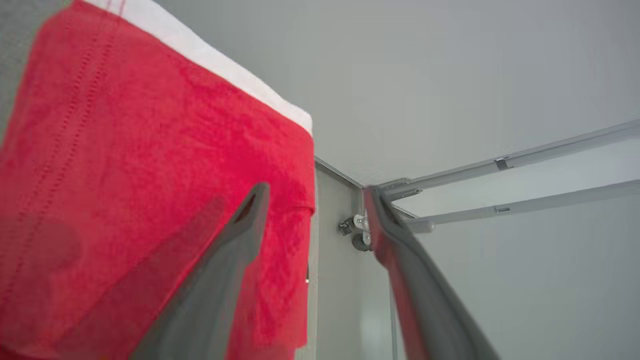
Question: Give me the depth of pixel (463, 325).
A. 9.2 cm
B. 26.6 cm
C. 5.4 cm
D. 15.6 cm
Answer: C.

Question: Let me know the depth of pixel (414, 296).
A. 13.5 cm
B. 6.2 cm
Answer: B.

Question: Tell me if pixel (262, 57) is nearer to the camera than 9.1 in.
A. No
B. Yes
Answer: A.

